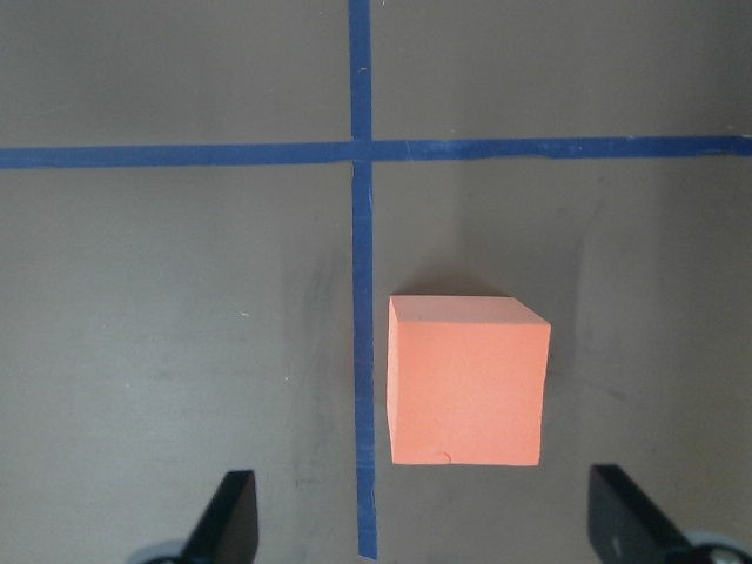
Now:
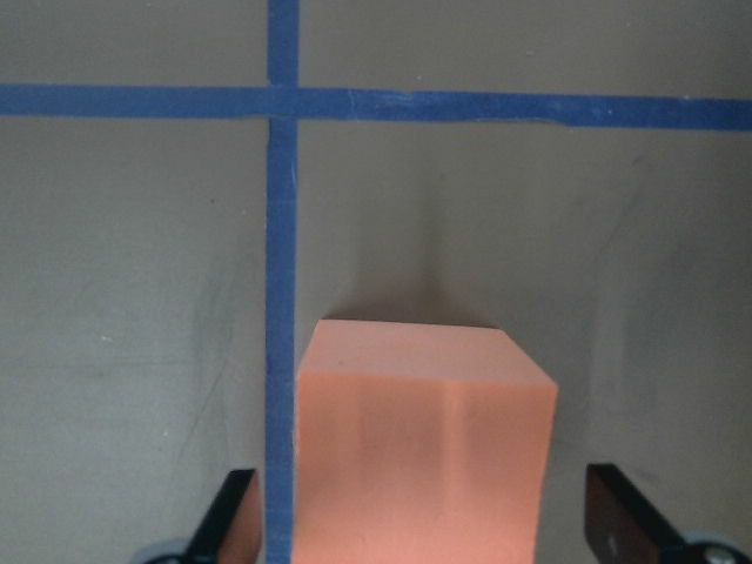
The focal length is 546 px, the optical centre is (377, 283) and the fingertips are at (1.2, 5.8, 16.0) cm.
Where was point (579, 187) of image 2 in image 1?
[562, 199]
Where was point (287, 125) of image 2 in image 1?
[365, 166]
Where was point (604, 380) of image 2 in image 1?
[584, 330]
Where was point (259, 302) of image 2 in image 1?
[348, 285]
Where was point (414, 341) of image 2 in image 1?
[458, 306]
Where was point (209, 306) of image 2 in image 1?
[315, 289]
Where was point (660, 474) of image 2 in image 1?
[626, 392]
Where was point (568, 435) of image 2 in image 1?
[561, 368]
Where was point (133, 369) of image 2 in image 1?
[263, 335]
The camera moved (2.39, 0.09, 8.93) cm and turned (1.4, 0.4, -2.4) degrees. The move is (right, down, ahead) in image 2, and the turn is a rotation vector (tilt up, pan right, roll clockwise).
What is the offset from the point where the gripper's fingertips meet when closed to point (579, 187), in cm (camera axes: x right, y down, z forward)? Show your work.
Same point in image 1: (562, 199)
Lens distortion: small
Without the rotation = (562, 199) rotated by (-1.4, -0.4, 2.4) degrees = (560, 220)
Disparity in y = 220 - 187 = 33 px
Pixels from centre = 220 - 283 = -63 px
Depth = (focal length · move down - pixels from centre · move ahead) / disparity = (546 · 0.09 - (-63) · 8.93) / 33 = (49.14 - (-562.59)) / 33 = 611.73 / 33 = 18.5 cm
Right of the camera = (x - centre x) · depth / focal length = (579 - 377) · 18.5 / 546 = 6.8 cm
Down from the camera = (y - centre y) · depth / focal length = (187 - 283) · 18.5 / 546 = -3.3 cm
Offset = (right, down, depth) - fingertips = (6.8, -3.3, 18.5) - (1.2, 5.8, 16.0) = (5.6, -9.1, 2.5) cm
Would the fingertips close on that exact spot? no
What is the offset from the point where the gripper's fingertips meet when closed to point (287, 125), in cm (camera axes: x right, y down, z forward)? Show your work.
Same point in image 1: (365, 166)
Lens distortion: small
Without the rotation = (365, 166) rotated by (-1.4, -0.4, 2.4) degrees = (366, 179)
Disparity in x = 366 - 287 = 79 px
Pixels from centre = 366 - 377 = -11 px
Depth = (focal length · move right - pixels from centre · move ahead) / disparity = (546 · 2.39 - (-11) · 8.93) / 79 = (1304.94 - (-98.23)) / 79 = 1403.17 / 79 = 17.8 cm
Right of the camera = (x - centre x) · depth / focal length = (287 - 377) · 17.8 / 546 = -2.9 cm
Down from the camera = (y - centre y) · depth / focal length = (125 - 283) · 17.8 / 546 = -5.2 cm
Offset = (right, down, depth) - fingertips = (-2.9, -5.2, 17.8) - (1.2, 5.8, 16.0) = (-4.1, -11.0, 1.8) cm
Would the fingertips close on that exact spot? no
